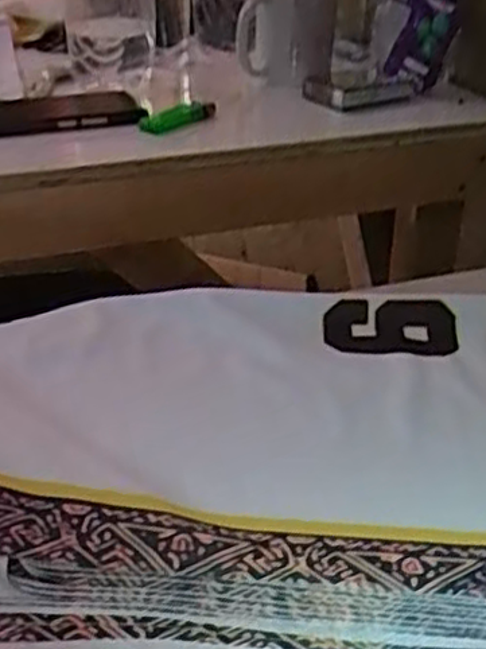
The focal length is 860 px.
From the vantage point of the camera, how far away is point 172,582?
1.240ft

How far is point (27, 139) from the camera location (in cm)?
77.5

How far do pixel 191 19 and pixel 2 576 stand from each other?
0.808 m

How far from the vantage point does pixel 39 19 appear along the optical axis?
1.069 m

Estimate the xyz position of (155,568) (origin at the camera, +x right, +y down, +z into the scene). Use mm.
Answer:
(-40, 111, 381)

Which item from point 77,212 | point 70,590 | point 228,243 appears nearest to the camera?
point 70,590

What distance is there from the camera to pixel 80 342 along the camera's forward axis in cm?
55.3

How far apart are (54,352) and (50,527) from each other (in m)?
0.176

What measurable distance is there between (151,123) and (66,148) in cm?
7.8

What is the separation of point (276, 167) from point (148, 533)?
1.459 feet

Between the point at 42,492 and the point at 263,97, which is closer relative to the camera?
the point at 42,492

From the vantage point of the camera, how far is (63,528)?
0.390 meters

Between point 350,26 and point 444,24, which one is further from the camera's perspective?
point 350,26

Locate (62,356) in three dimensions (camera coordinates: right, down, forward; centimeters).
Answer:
(-11.4, 2.0, 54.3)

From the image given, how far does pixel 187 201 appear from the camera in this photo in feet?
2.423

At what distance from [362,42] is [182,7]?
21.6 centimetres

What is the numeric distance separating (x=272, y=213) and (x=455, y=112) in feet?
0.729

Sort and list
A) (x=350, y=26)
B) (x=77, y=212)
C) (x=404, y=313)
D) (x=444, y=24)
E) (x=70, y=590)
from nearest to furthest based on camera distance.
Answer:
(x=70, y=590) → (x=404, y=313) → (x=77, y=212) → (x=444, y=24) → (x=350, y=26)

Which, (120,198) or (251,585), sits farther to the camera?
(120,198)

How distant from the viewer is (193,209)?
0.743 metres

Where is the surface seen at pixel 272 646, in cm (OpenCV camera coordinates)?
(1.3, 13.8, 35.8)

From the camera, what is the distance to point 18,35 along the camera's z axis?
3.502 feet

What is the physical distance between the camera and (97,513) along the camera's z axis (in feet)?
1.305
